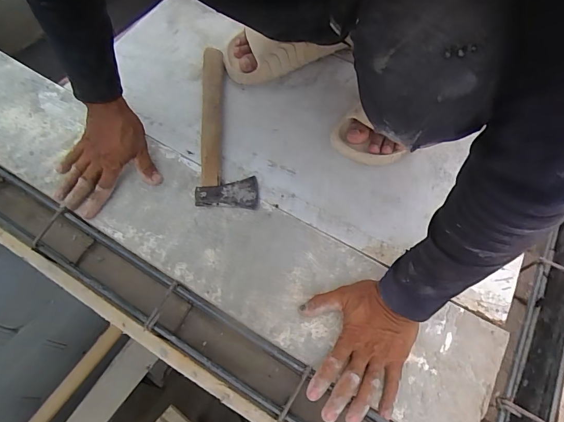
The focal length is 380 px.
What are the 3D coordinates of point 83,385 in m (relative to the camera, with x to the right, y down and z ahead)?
(-0.896, 0.788, 1.729)

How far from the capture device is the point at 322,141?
0.659 meters

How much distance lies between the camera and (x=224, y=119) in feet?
2.175

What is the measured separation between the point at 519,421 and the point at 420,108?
48.0 cm

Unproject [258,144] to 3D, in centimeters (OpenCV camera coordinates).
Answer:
(-4.0, -11.2, 64.4)

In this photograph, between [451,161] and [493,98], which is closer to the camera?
[493,98]

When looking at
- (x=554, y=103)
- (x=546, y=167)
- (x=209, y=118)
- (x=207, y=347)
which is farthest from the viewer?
(x=209, y=118)

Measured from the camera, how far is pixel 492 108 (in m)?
0.274

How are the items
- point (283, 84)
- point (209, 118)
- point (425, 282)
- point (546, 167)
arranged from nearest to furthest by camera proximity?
point (546, 167), point (425, 282), point (209, 118), point (283, 84)

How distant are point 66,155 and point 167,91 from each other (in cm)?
20.2

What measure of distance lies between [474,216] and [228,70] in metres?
0.515

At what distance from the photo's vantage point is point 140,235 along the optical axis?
561 millimetres

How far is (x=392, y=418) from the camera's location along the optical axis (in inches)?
18.44

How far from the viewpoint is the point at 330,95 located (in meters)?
0.698

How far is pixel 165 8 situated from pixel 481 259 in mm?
746

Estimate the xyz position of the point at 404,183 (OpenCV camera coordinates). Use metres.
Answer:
(0.198, -0.044, 0.622)

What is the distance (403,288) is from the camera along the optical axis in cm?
45.3

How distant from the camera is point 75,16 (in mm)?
457

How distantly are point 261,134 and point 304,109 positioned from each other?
0.097 metres

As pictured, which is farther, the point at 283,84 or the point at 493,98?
the point at 283,84

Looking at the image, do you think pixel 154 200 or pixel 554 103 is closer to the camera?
pixel 554 103

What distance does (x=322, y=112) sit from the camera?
2.239 ft

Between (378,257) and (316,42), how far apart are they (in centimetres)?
38.6
